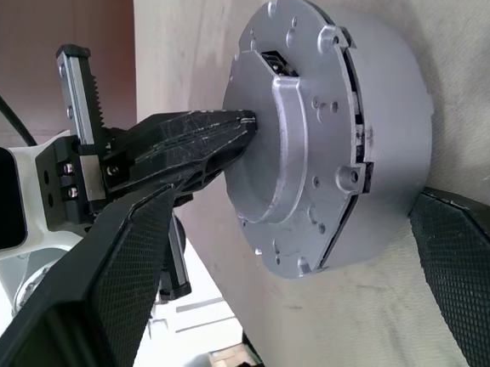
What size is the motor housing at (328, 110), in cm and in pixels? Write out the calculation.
Real size ≈ 7.1 cm
Opposite edges: (328, 14), (328, 268)
Size in the image = 268 − 14 = 254 px
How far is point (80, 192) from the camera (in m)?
0.122
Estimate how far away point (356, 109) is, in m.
0.081
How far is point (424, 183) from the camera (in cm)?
9.1
